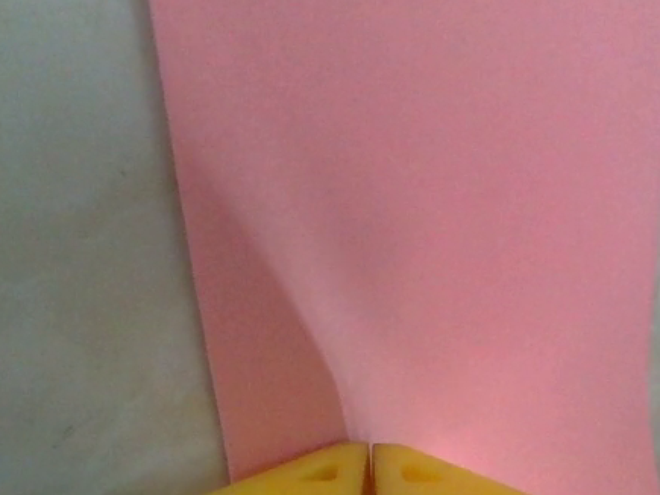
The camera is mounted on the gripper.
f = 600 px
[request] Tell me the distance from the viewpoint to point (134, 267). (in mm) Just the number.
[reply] 69
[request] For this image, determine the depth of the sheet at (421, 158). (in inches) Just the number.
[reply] 3.4
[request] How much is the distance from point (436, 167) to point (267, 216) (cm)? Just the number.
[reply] 2.7
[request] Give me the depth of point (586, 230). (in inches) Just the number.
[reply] 4.3
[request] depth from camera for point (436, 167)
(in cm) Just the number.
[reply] 8.7
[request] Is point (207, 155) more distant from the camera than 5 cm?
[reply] yes
